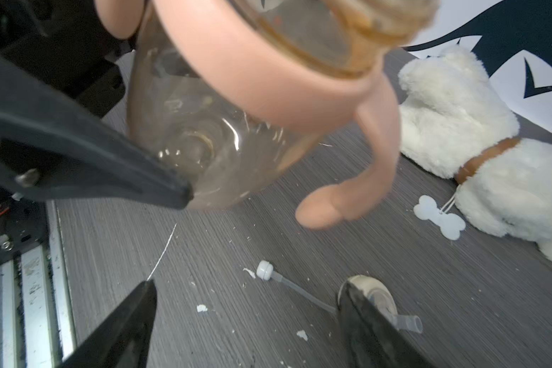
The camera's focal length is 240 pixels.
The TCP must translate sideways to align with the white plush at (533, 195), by 26 centimetres to the right.
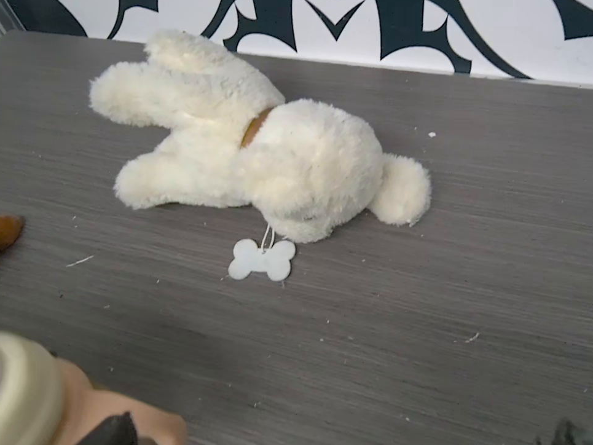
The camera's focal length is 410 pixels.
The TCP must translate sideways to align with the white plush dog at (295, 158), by 4 centimetres to the left.
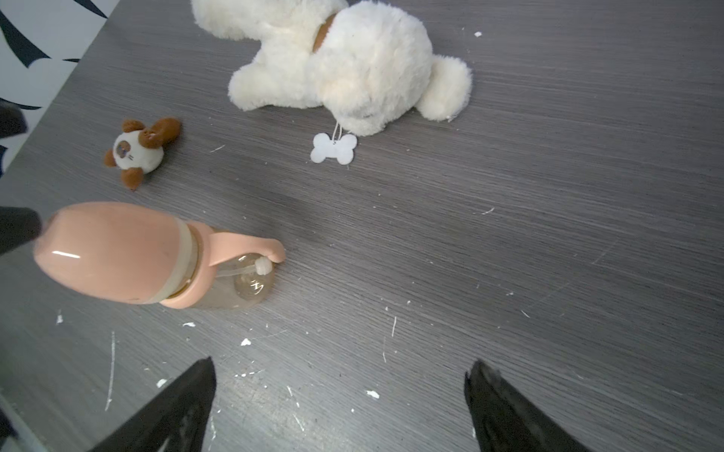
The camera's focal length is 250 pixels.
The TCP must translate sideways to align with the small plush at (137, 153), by 28 centimetres to the left.
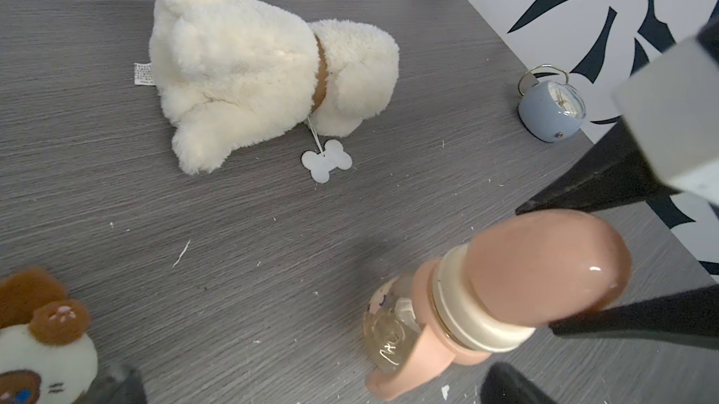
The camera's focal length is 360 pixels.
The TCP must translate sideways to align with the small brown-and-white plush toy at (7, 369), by 15 centimetres to the left.
